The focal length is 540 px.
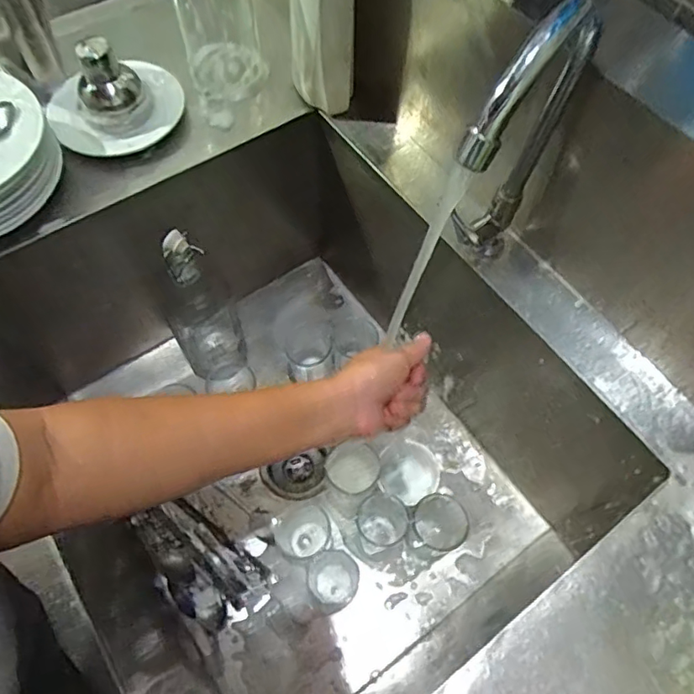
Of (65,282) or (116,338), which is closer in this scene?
(65,282)

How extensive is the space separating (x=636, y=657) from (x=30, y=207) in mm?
683

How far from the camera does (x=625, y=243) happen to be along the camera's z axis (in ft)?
1.715

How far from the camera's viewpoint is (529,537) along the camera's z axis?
73.5 centimetres

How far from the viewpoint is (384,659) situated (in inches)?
26.45

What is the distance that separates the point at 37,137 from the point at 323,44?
329 mm

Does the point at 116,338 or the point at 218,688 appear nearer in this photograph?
the point at 218,688

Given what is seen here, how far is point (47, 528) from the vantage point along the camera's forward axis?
0.341 meters

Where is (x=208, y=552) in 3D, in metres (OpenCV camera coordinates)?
(-0.182, 0.270, 0.713)

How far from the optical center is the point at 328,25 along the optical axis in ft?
1.991

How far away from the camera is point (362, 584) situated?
714mm

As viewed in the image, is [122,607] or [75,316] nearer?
[122,607]

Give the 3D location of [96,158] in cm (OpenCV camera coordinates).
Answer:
(-28.8, -21.7, 62.3)

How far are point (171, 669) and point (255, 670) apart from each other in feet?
0.334

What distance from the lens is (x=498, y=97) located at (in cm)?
30.6

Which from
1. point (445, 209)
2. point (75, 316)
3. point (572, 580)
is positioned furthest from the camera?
point (75, 316)

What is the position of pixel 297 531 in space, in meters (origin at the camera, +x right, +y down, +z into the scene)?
(-0.066, 0.249, 0.732)

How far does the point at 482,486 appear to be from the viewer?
78.7 centimetres

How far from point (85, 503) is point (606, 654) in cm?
39.5

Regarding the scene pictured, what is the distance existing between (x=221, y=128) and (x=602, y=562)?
622mm

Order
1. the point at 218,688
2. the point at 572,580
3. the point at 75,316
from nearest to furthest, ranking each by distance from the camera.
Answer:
1. the point at 572,580
2. the point at 218,688
3. the point at 75,316

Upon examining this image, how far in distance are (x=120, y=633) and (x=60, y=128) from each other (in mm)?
613

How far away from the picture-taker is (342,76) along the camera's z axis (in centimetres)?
66.8
